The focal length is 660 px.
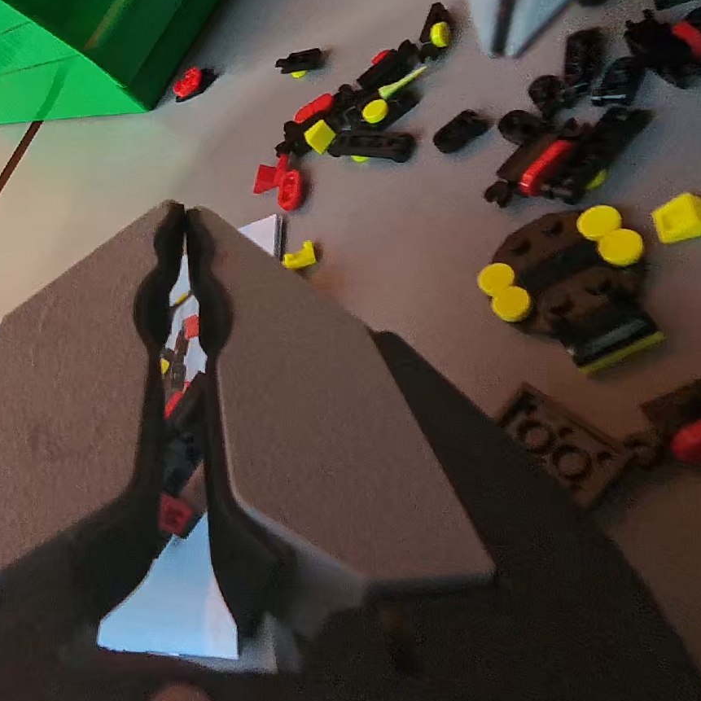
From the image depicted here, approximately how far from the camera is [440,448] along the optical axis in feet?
0.278

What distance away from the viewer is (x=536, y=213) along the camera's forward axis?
0.580 ft

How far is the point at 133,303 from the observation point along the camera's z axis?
95 millimetres

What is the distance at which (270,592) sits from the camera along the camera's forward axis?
7.6cm

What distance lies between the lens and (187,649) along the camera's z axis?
16.5 cm

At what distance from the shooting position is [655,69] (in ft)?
0.573

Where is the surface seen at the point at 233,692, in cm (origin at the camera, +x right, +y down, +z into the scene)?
(-1.0, 2.7, 5.5)

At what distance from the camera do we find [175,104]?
1.015 feet

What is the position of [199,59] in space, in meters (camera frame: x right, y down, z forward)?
(-0.079, -0.153, 0.318)

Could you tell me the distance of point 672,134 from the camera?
0.168 metres

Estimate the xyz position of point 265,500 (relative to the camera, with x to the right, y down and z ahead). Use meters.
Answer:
(-0.010, 0.016, 0.074)

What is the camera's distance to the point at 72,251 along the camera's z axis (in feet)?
0.976
